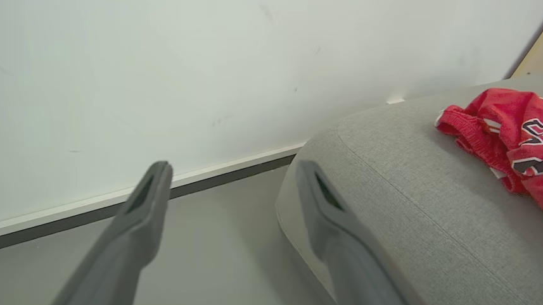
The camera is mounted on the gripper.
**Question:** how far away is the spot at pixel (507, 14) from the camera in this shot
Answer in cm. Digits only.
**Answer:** 109.5

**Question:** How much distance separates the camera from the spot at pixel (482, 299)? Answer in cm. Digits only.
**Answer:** 36.0

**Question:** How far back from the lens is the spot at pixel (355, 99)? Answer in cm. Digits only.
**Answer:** 91.4

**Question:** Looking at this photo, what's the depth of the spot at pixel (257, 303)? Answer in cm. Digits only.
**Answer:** 59.6

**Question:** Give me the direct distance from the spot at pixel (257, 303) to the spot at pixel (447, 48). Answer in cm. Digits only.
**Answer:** 93.0

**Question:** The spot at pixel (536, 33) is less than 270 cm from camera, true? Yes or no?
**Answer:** yes

